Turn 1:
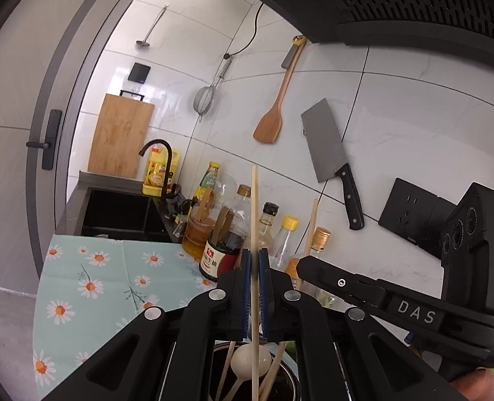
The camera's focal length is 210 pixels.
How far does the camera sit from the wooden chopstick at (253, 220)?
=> 0.139 m
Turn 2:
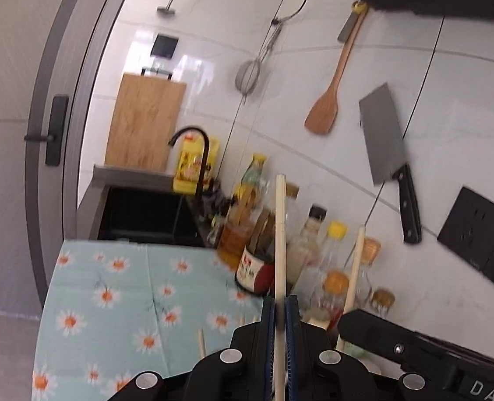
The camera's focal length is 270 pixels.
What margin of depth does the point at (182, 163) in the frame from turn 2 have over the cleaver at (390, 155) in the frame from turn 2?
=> 0.647 m
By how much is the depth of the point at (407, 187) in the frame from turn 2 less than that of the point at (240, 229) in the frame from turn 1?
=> 0.135 m
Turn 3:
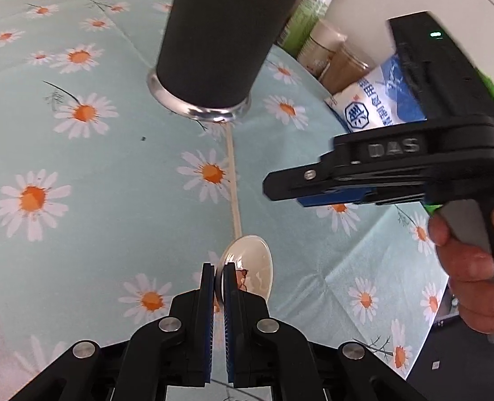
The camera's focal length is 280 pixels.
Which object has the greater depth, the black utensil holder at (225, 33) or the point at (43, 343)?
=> the black utensil holder at (225, 33)
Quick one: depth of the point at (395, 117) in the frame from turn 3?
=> 0.346 m
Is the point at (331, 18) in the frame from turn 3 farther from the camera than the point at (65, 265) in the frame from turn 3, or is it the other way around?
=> the point at (331, 18) in the frame from turn 3
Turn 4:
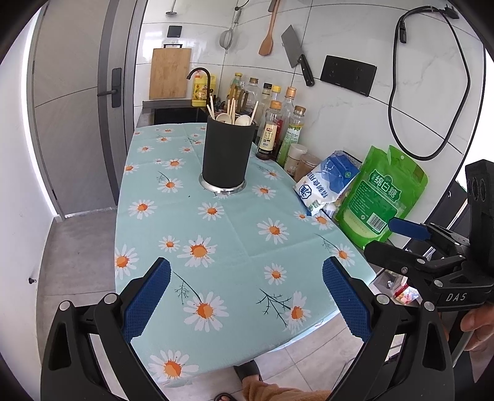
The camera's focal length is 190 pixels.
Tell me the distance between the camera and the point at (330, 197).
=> 0.441 m
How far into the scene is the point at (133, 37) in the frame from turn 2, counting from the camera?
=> 0.819 m
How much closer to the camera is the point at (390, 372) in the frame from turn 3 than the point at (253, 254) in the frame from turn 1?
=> 0.066 m
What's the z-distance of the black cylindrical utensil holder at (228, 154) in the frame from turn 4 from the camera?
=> 0.393 m
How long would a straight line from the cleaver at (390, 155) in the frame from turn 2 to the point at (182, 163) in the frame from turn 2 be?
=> 0.815 m
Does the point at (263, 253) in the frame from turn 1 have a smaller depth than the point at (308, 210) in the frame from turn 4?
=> yes
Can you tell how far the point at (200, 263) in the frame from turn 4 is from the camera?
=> 0.292 m
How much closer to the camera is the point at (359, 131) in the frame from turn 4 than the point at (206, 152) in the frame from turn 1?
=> 0.445 m
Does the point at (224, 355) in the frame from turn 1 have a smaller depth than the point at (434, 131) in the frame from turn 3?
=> no
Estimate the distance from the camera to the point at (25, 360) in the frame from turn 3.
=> 0.106 m
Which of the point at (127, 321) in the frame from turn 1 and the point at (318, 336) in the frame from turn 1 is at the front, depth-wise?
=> the point at (318, 336) in the frame from turn 1
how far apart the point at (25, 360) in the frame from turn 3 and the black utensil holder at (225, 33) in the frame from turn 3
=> 0.278 m
